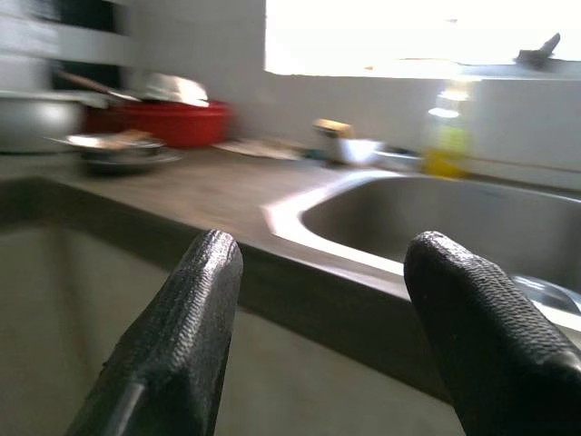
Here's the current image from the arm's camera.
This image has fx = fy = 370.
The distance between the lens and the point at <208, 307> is 6.9 centimeters.
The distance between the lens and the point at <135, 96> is 87.1 centimeters.
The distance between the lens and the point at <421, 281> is 9.3 centimeters.
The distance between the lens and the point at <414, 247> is 9.8 centimeters.
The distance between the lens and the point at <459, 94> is 69.2 centimeters.
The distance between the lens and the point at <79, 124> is 86.6 centimeters.
